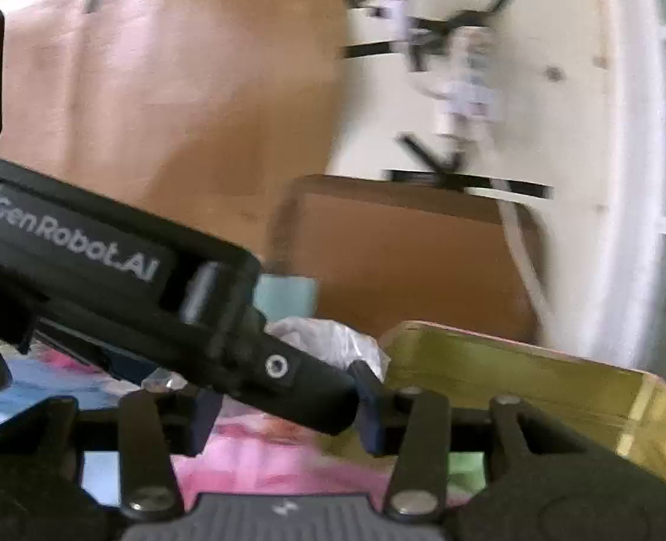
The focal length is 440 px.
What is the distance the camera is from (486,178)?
1.789ft

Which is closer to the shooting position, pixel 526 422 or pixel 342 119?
pixel 526 422

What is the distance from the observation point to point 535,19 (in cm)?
51.8

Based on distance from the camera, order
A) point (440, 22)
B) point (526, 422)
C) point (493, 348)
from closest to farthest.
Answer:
point (526, 422)
point (493, 348)
point (440, 22)

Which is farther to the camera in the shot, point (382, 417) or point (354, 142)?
point (354, 142)

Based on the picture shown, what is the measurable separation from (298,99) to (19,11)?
546mm

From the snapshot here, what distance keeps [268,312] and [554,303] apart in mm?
390

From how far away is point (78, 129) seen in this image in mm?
556

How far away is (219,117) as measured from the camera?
0.540 metres

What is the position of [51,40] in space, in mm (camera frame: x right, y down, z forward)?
(-442, -374, 536)

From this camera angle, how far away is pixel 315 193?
0.543 metres

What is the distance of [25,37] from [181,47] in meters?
0.319

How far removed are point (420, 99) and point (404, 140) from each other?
60mm

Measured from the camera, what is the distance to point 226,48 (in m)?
0.524

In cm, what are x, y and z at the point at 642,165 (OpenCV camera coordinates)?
(43.1, -14.0, 49.0)

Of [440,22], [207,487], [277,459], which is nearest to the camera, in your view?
[207,487]

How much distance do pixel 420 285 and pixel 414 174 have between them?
14.1cm

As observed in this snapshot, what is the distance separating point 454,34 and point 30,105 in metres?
0.640

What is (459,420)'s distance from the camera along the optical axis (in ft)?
0.294

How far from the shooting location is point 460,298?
53.9 centimetres

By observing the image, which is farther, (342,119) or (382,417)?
(342,119)

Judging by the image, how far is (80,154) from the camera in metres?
0.562

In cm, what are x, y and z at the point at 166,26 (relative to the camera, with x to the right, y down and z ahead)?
(-22.6, -34.6, 52.5)
